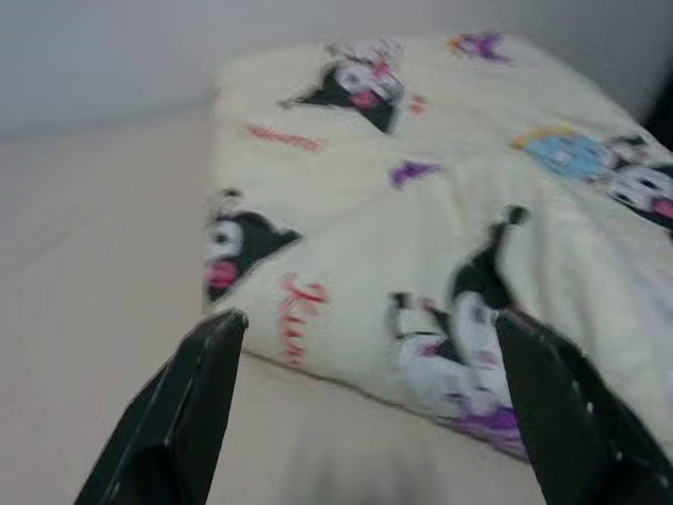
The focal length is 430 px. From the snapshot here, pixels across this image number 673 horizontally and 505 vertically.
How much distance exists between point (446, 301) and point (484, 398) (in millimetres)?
90

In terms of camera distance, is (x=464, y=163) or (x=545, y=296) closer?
(x=545, y=296)

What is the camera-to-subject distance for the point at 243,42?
2.792 ft

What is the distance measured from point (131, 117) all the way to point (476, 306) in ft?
2.72

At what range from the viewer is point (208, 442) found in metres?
0.08

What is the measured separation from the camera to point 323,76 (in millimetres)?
815

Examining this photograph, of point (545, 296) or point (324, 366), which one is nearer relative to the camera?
point (545, 296)

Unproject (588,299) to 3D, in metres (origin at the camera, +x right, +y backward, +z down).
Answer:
(0.201, -0.346, 0.037)

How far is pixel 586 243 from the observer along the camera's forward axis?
36.8cm

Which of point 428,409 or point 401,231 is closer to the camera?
point 428,409

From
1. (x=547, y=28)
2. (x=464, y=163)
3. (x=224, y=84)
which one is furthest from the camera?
(x=547, y=28)

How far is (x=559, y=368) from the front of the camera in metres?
0.08

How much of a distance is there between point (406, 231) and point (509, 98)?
0.43 m

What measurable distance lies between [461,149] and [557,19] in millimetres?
553

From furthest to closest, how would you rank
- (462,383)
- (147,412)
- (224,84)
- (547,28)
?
(547,28) → (224,84) → (462,383) → (147,412)

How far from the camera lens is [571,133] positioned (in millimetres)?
655

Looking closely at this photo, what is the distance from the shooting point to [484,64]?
0.80 meters

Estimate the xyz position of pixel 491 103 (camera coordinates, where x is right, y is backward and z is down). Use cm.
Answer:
(25.9, -73.2, -25.5)

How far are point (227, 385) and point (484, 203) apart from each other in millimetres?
404

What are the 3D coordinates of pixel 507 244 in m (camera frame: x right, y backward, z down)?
(0.164, -0.419, -0.009)

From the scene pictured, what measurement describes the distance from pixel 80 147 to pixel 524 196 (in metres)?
0.83

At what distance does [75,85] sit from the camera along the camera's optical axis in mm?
847

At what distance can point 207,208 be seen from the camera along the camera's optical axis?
0.68m
